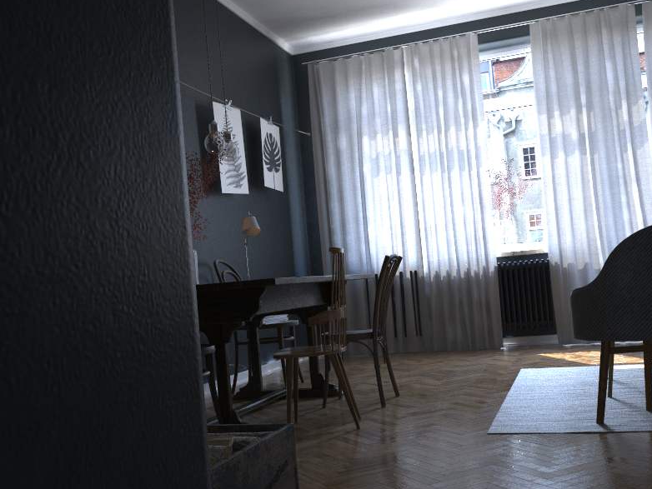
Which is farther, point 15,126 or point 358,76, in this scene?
point 358,76

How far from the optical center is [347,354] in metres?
6.89

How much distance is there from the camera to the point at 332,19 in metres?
6.56

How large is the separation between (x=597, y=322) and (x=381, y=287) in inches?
50.9

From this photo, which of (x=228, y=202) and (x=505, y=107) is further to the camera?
(x=505, y=107)

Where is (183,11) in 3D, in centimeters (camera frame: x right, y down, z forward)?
(-100, -164, 525)

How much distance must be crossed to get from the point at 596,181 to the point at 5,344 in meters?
5.92

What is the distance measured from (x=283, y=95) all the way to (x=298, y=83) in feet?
1.17

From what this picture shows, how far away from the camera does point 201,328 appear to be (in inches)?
134

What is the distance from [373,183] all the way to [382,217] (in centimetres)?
32

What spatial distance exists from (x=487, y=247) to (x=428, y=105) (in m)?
1.37

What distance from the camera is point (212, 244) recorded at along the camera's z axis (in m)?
5.30

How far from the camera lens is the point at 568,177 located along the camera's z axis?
623cm

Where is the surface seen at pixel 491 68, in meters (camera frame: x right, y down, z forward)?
(1.53, -1.62, 6.88)

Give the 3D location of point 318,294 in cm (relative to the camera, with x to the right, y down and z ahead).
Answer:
(-5, 29, 434)

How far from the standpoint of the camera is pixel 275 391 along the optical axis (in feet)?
14.5

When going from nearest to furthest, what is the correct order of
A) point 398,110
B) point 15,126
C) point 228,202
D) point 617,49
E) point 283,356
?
point 15,126
point 283,356
point 228,202
point 617,49
point 398,110

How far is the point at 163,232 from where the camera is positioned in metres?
1.25

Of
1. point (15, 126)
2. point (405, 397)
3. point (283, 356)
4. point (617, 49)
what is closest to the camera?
point (15, 126)

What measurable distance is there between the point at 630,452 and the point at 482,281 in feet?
12.8

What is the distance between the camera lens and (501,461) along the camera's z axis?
2601mm

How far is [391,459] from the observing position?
2.76 m

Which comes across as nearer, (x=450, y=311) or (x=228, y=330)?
(x=228, y=330)
